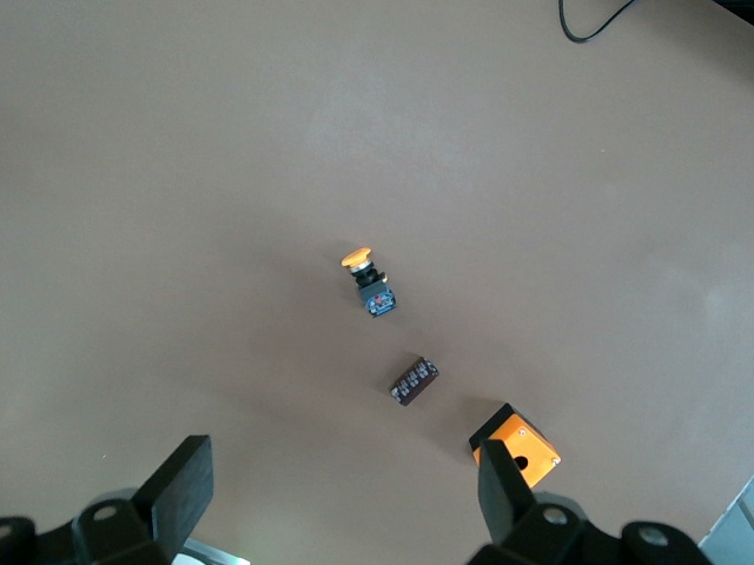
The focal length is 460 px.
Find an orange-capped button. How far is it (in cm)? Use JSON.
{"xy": [368, 280], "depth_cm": 54.7}
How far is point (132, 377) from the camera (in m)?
0.595
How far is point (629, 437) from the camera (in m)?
0.622
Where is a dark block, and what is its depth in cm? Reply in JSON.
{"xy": [414, 380], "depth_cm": 57.6}
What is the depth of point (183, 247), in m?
0.561
